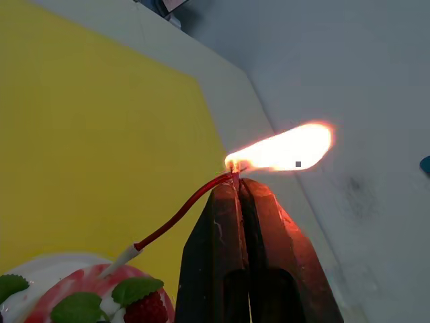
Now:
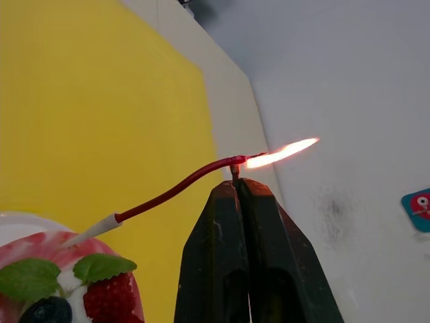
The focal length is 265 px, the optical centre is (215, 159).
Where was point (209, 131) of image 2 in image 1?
[215, 136]
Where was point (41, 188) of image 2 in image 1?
[72, 227]
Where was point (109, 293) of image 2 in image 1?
[143, 311]
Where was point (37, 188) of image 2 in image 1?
[69, 227]
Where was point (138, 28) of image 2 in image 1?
[129, 55]
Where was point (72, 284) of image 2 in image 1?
[112, 308]
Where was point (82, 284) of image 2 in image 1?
[120, 307]
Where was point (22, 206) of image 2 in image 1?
[60, 245]
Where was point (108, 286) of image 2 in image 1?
[142, 306]
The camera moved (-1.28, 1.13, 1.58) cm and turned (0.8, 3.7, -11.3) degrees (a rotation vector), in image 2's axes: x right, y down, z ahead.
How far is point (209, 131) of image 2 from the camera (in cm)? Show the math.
Same point in image 1: (215, 136)
Lens distortion: small
Corrected for the turn = (215, 136) rotated by (-0.8, -3.7, 11.3) degrees = (202, 138)
Shift in x = 202 - 209 = -7 px, too small to triangulate
Depth by eye: about 43.5 cm
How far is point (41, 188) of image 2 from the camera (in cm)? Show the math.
Same point in image 1: (72, 227)
Lens distortion: small
Corrected for the turn = (72, 227) rotated by (-0.8, -3.7, 11.3) degrees = (37, 201)
Shift in y = 201 - 188 = 13 px
Pixels from centre = 201 - 159 = 42 px
Depth = (focal length * move down - pixels from centre * move ahead) / shift = (265 * 1.13 - 42 * 1.58) / 13 = (299.45 - 66.36) / 13 = 233.09 / 13 = 17.9 cm
